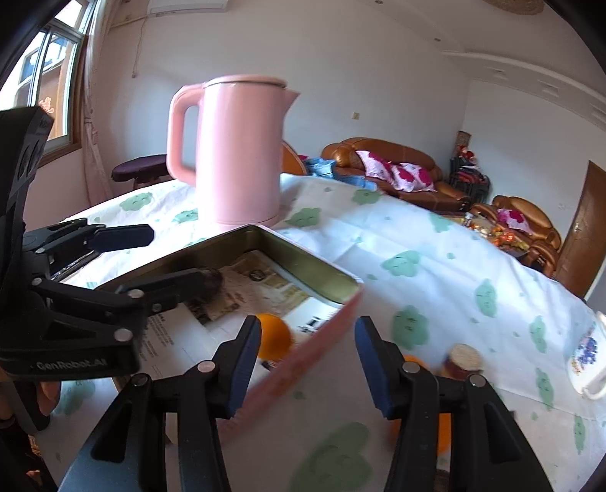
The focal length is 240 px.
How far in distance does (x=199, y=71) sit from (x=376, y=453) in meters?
2.60

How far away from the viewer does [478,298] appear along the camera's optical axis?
0.864 feet

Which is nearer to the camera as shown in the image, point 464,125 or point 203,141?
point 203,141

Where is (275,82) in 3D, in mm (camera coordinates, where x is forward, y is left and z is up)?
(258, 38, 220)

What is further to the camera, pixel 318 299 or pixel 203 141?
pixel 203 141

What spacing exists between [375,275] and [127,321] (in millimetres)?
269

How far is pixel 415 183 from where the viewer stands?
2.45 metres

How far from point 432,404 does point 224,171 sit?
0.33 metres

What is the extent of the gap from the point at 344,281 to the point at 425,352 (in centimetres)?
10.7

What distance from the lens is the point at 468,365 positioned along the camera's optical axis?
0.14 metres

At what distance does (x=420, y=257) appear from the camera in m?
0.32

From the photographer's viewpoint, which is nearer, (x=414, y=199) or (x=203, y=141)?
(x=203, y=141)

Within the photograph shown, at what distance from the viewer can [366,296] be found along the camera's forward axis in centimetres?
25.0

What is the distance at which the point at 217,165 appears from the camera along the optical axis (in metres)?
0.30

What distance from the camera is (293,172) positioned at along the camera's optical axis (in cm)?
123.1

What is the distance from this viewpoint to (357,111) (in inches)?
99.04

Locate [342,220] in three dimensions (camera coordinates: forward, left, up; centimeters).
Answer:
(37.5, -6.4, 4.2)

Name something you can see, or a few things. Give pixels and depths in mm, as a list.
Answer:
- orange (273, 338): 151 mm
